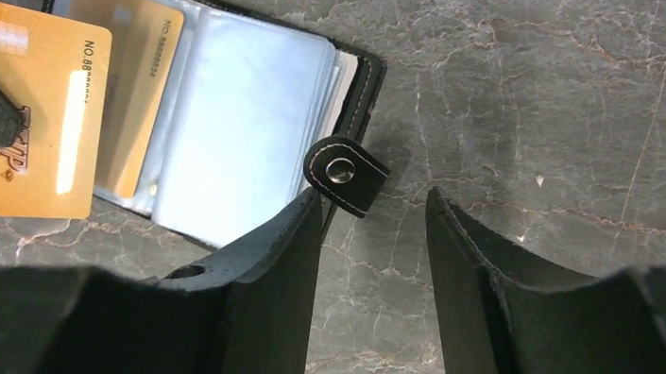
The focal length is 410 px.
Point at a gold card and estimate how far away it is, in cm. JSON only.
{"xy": [44, 52], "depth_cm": 14.5}
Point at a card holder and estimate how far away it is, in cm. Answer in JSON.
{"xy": [272, 88], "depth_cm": 16.2}
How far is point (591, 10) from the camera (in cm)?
15.0
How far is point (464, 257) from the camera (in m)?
0.083
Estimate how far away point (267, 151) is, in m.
0.166
